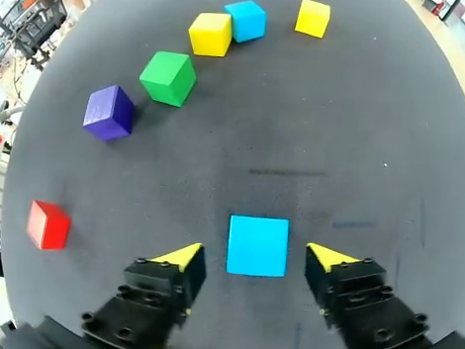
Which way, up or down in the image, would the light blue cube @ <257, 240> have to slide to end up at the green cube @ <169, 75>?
up

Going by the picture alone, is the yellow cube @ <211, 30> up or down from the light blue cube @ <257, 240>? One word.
up

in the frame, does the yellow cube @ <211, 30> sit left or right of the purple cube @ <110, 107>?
right

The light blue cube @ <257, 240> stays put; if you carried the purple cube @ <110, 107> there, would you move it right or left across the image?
right

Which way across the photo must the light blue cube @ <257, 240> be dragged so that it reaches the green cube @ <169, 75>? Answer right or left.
left

